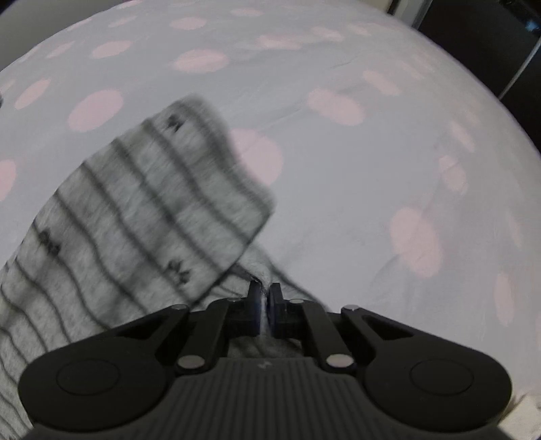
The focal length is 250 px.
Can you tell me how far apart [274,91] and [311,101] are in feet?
0.148

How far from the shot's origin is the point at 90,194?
0.123 m

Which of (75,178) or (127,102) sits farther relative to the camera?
(127,102)

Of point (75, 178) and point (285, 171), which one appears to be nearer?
point (75, 178)

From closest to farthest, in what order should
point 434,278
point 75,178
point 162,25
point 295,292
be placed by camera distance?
point 75,178 < point 295,292 < point 434,278 < point 162,25

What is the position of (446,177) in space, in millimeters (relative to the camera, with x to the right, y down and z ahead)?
(231, -64, 260)

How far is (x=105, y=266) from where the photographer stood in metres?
0.121

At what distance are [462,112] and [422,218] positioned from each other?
390 mm

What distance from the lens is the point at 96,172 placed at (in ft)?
0.414

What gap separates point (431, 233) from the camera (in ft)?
0.706

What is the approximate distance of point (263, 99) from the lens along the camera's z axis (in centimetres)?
25.1

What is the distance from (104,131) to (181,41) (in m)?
0.217

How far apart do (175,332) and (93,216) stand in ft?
0.315

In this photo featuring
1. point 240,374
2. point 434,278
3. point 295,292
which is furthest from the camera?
point 434,278

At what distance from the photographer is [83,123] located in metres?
0.200

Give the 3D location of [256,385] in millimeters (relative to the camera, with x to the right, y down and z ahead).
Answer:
(-2, 35, 48)

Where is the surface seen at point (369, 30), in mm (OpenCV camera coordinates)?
(275, -525, 482)

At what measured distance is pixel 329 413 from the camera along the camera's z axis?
0.039m

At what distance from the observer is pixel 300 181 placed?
20.9 centimetres

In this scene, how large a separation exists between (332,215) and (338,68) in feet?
0.871

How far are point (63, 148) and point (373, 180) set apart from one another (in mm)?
312

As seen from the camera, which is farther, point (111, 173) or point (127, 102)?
point (127, 102)

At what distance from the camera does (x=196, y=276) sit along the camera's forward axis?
0.463 feet
